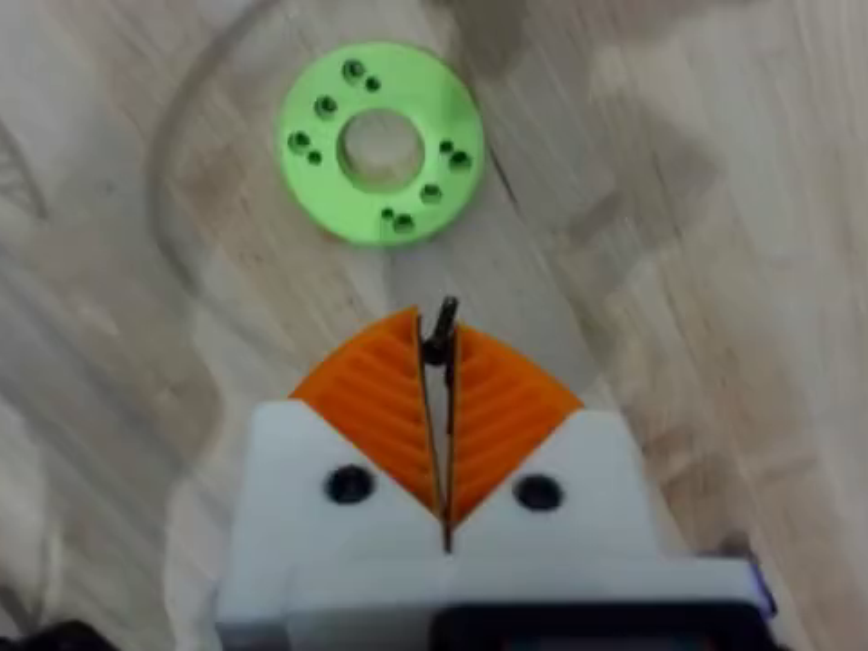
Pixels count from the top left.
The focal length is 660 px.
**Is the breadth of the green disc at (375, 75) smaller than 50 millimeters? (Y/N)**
N

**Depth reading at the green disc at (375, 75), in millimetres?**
269 millimeters

